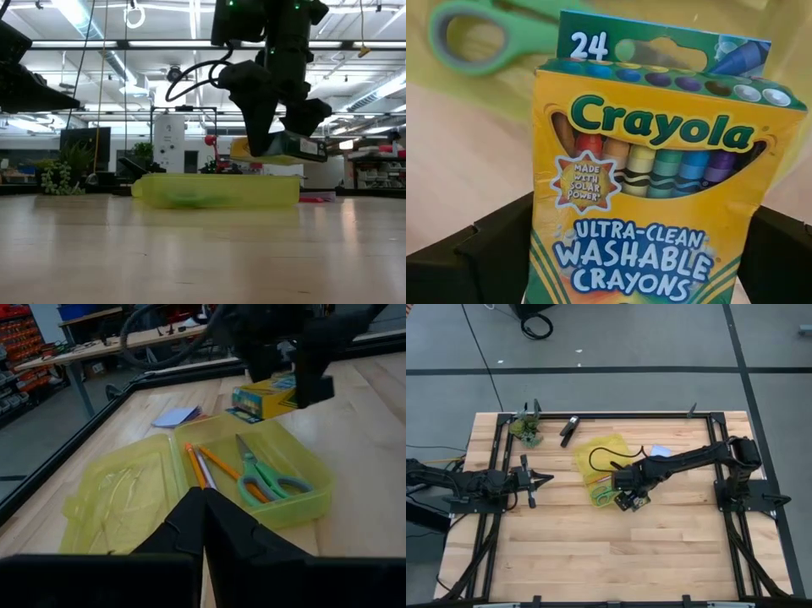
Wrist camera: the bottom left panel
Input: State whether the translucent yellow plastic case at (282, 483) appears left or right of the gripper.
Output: right
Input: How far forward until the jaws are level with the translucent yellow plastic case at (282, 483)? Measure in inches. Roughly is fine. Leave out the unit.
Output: 7
